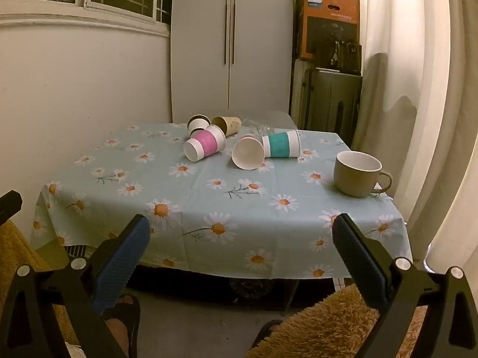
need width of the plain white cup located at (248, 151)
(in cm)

7.4 cm.

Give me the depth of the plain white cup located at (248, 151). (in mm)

505 mm.

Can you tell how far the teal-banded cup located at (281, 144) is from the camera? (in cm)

54.4 cm.

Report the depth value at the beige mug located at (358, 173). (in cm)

37.7 cm.

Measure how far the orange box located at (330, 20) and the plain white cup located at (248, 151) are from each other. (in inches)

51.4 in.

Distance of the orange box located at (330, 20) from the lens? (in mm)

1245 mm.

